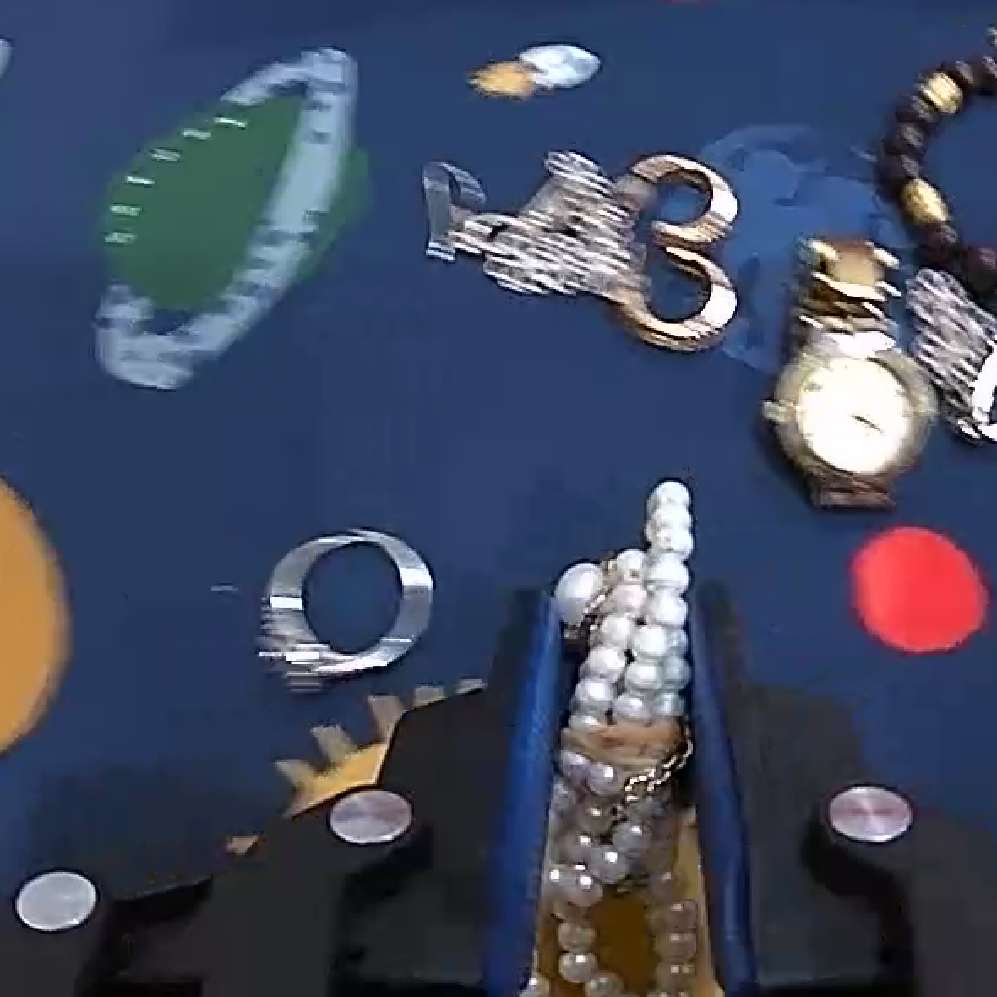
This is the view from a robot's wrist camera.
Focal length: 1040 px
Q1. Where would the gold watch land, bottom or top, once the image is given a quarter-turn clockwise?
Options: bottom | top
A1. bottom

Q2. If I flick the gold watch sideways toward whichever left-or-right border of the image is farthest, does it go right or left?
Options: left | right
A2. left

